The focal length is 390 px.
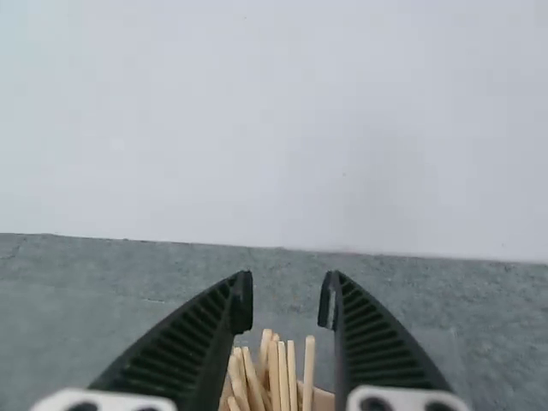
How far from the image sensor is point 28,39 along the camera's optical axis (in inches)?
15.42

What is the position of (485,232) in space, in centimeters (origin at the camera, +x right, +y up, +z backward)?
(29.0, -3.8, -55.3)

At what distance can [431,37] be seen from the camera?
0.388 metres

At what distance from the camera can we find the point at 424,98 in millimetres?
429

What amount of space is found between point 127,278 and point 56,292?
0.261ft

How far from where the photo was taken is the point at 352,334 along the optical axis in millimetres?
95

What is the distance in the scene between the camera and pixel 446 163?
0.482 metres

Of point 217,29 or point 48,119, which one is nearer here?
point 217,29

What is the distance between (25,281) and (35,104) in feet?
0.709

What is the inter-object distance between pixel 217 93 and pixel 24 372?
349mm

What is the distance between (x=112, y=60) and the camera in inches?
15.95

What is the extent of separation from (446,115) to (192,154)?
30.4cm

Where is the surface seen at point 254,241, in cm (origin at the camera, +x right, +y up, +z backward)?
(-4.1, -5.3, -56.7)

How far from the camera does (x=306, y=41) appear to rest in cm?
39.1

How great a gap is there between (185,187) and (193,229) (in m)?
0.073

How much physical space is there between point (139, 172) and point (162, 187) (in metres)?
0.033

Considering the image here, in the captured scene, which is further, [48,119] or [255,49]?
[48,119]

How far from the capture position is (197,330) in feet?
0.316

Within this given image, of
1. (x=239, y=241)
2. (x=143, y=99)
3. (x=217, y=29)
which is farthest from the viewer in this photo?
(x=239, y=241)

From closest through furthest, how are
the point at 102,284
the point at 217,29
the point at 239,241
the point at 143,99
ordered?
the point at 217,29 → the point at 143,99 → the point at 102,284 → the point at 239,241

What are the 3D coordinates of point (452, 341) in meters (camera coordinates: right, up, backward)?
(0.197, -0.157, -0.449)

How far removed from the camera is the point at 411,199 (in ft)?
1.701
